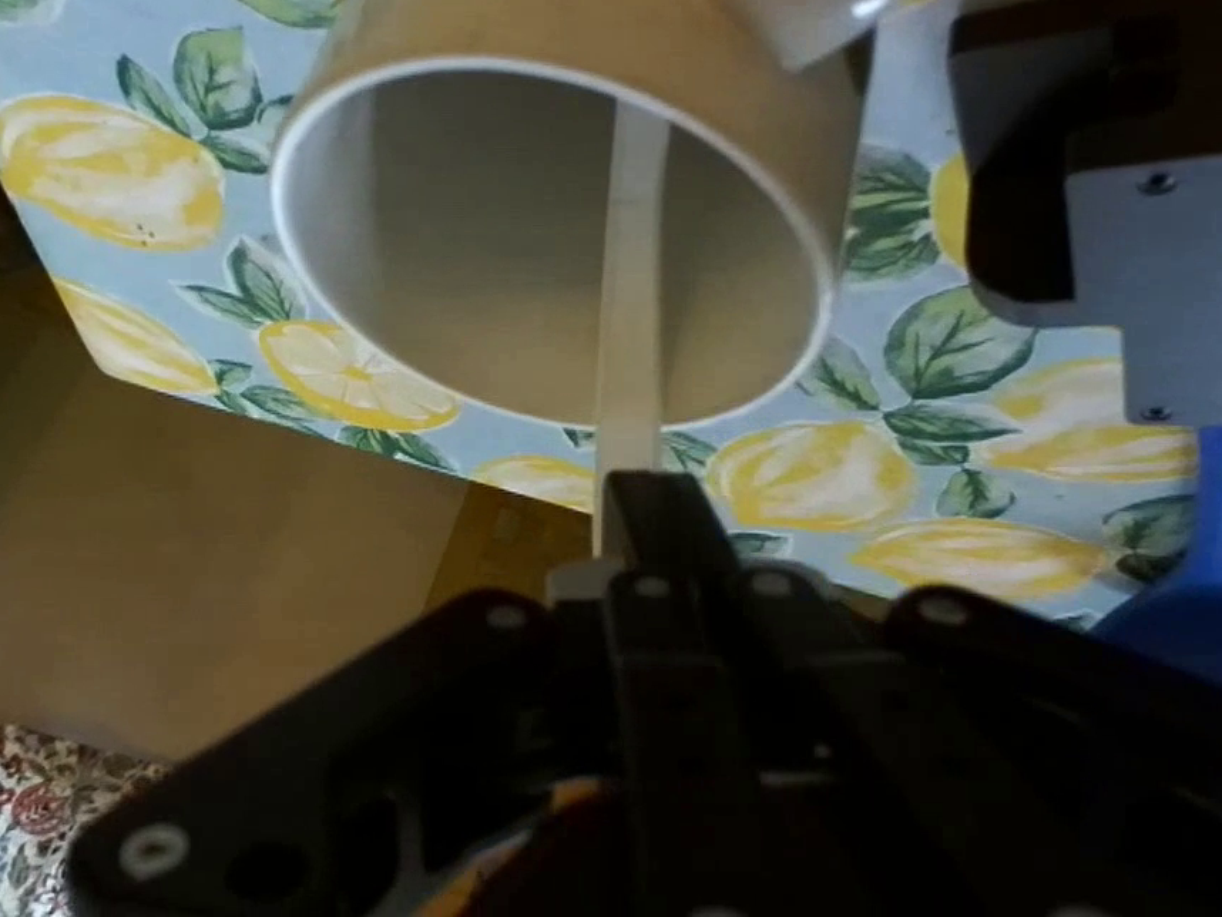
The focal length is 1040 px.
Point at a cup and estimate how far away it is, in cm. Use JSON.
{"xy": [550, 3], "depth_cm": 12.4}
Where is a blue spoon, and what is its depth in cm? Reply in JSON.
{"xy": [1208, 620], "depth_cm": 33.7}
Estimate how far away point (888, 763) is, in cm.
8.9
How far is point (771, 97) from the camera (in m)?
0.125
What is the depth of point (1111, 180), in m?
0.170
